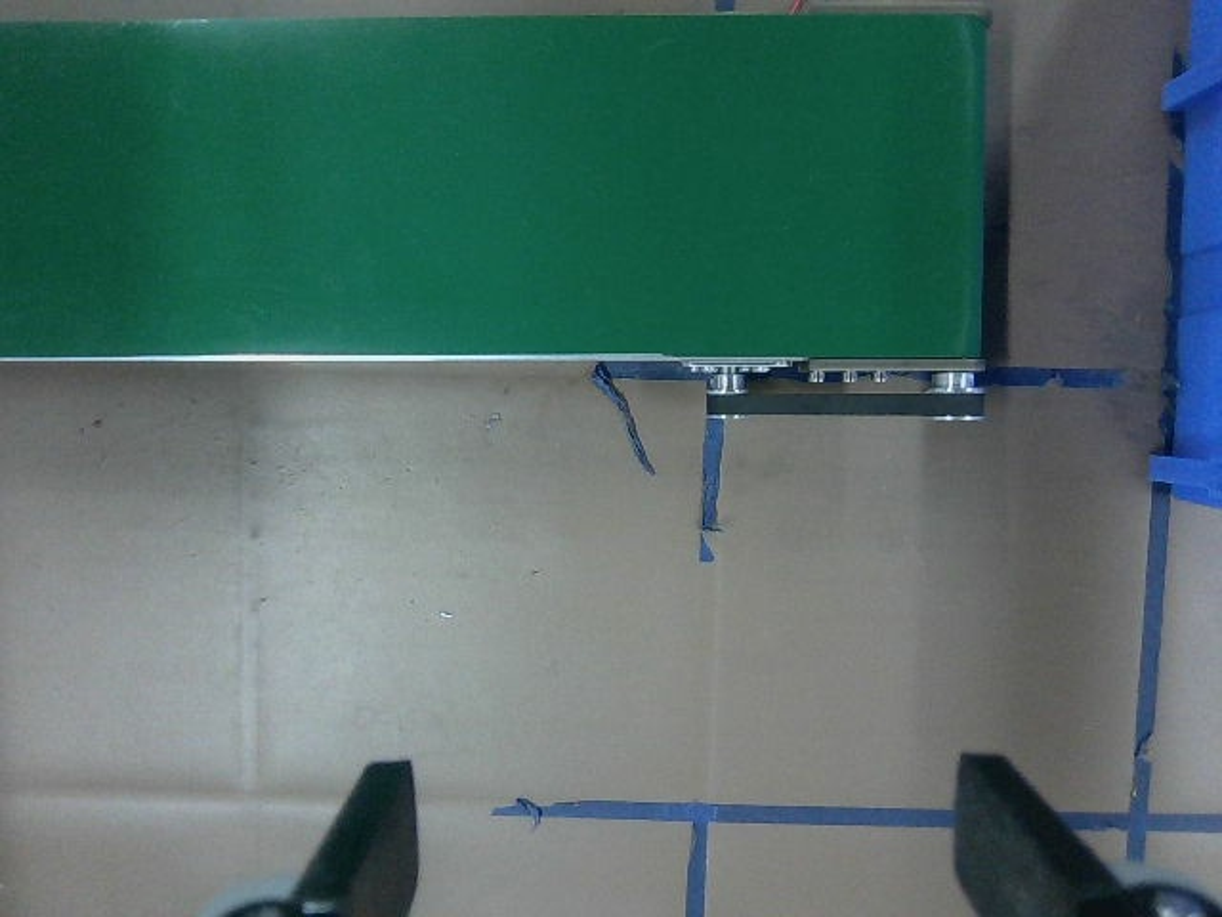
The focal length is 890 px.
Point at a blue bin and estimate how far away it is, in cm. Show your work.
Position in the image: (1194, 469)
Endpoints: (1186, 71), (1186, 499)
Apparent size = 499 - 71 = 428 px
Physical size ≈ 21.1 cm
Depth = focal length × physical size / apparent size = 890 × 21.1 / 428 = 43.9 cm
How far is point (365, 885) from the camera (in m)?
0.117
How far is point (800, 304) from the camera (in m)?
0.396
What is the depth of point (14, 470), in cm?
47.8
